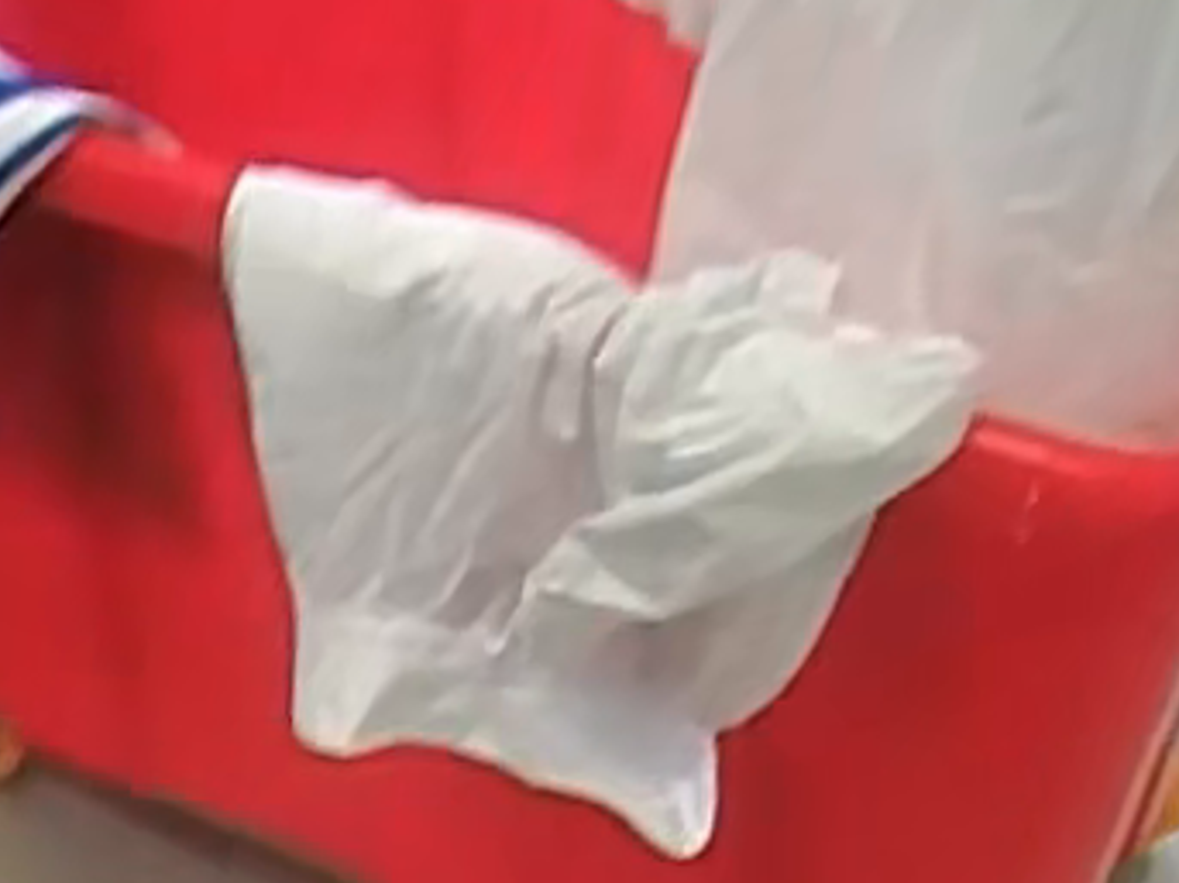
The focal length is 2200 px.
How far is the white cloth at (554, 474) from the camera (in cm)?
112.5
